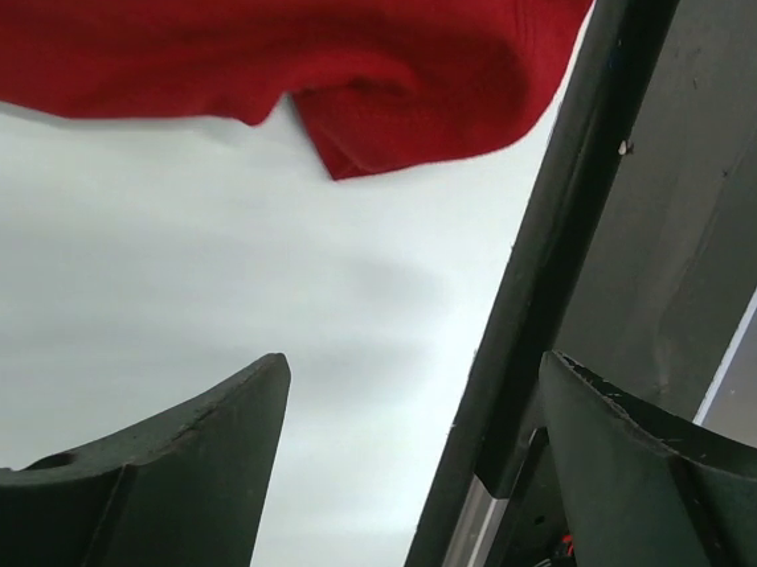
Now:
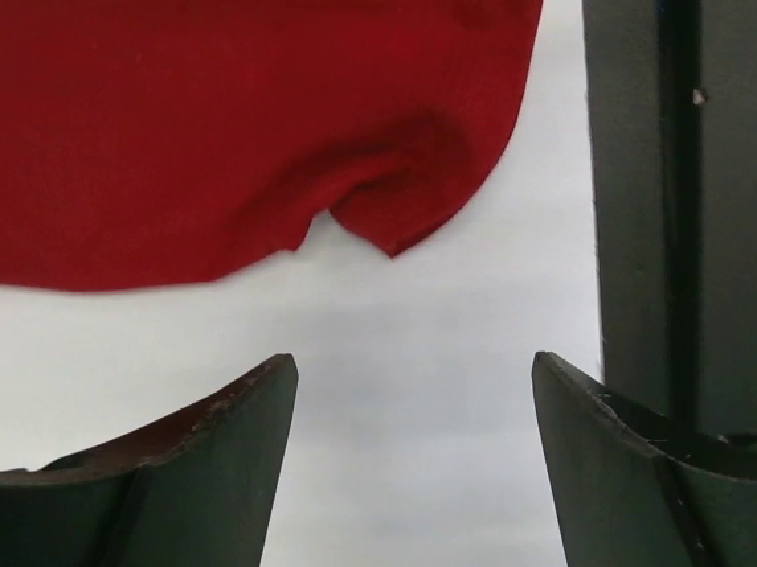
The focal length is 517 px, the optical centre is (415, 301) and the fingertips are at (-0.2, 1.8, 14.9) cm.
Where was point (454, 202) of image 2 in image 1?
[468, 150]
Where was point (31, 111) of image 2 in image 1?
out of view
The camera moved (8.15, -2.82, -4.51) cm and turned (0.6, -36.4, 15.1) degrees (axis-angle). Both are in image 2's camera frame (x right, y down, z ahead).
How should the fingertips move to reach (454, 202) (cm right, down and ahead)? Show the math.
Match in image 1: (468, 150)
Lens distortion: small
Without the rotation = (468, 150) rotated by (-0.6, 36.4, -15.1) degrees = (814, 48)
Shift in x = 814 - 454 = 360 px
Pixels from centre = 814 - 415 = 399 px
Depth = (focal length * move right - pixels from centre * move ahead) / shift = (517 * 8.15 - 399 * (-4.51)) / 360 = (4213.55 - (-1799.49)) / 360 = 6013.04 / 360 = 16.7 cm
Right of the camera = (x - centre x) * depth / focal length = (454 - 415) * 16.7 / 517 = 1.3 cm
Down from the camera = (y - centre y) * depth / focal length = (202 - 301) * 16.7 / 517 = -3.2 cm
Offset = (right, down, depth) - fingertips = (1.3, -3.2, 16.7) - (-0.2, 1.8, 14.9) = (1.5, -5.0, 1.8) cm
Between the fingers? no
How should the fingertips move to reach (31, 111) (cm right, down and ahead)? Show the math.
Match in image 1: out of view, so can't triangulate
Depth by eye ≈ 18.7 cm
Right of the camera = (x - centre x) * depth / focal length = (31 - 415) * 18.7 / 517 = -13.9 cm
Down from the camera = (y - centre y) * depth / focal length = (111 - 301) * 18.7 / 517 = -6.9 cm
Offset = (right, down, depth) - fingertips = (-13.9, -6.9, 18.7) - (-0.2, 1.8, 14.9) = (-13.7, -8.7, 3.8) cm
Between the fingers? no
